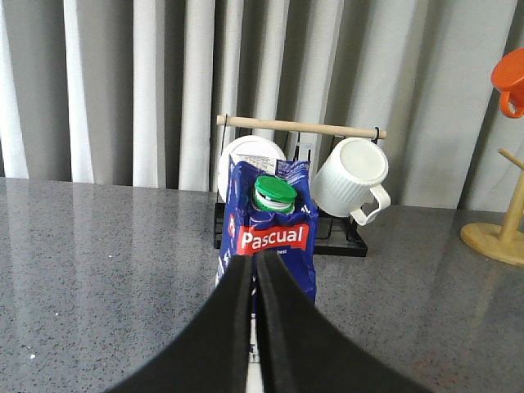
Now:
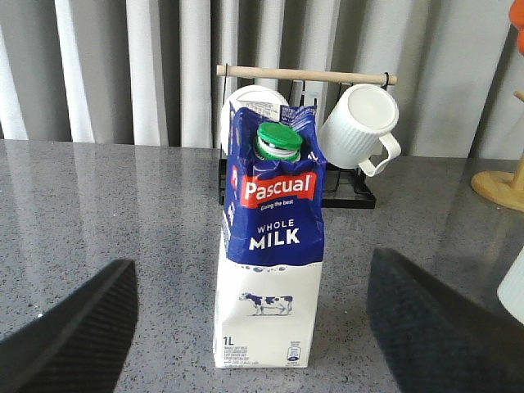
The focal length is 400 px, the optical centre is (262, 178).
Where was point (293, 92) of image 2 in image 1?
[289, 141]
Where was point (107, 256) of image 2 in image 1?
[102, 298]
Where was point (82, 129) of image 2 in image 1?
[82, 170]
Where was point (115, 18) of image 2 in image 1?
[122, 67]
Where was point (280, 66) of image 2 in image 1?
[276, 116]
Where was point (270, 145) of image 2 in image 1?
[266, 198]
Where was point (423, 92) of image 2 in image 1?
[413, 144]
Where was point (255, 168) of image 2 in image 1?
[251, 219]
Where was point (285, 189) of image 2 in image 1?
[279, 239]
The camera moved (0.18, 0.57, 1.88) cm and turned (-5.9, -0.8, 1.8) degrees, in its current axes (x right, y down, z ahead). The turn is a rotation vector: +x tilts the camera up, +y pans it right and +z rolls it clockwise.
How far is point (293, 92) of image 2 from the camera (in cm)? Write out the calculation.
In image 1: (289, 141)
Lens distortion: small
With the camera's turn undone = (289, 141) rotated by (5.9, 0.8, -1.8) degrees = (293, 98)
Disparity in y = 98 − 92 = 6 px, too small to triangulate
Depth by eye ≈ 68.7 cm
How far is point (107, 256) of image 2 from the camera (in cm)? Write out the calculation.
In image 1: (102, 298)
Lens distortion: small
With the camera's turn undone = (102, 298) rotated by (5.9, 0.8, -1.8) degrees = (115, 258)
Disparity in x = 115 − 107 = 8 px, too small to triangulate
Depth by eye ≈ 43.8 cm
